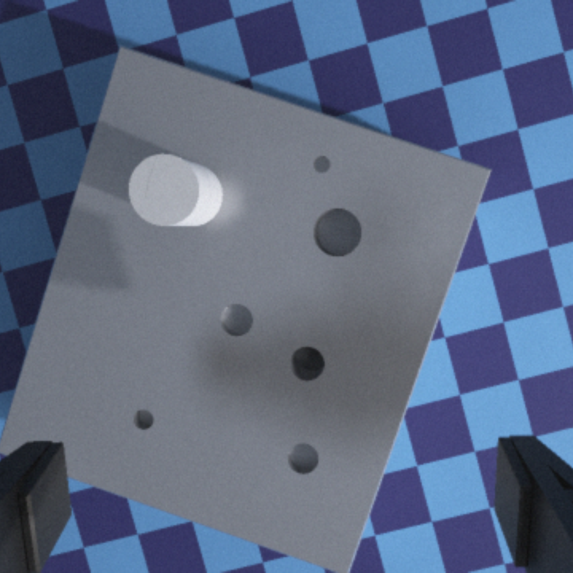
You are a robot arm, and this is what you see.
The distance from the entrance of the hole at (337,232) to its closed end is 1.4cm.
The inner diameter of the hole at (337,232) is 1.2cm.
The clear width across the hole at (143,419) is 0.5cm.
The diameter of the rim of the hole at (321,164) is 0.4cm.
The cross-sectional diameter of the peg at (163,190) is 1.6cm.
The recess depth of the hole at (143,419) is 0.5cm.
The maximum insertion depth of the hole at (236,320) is 0.5cm.
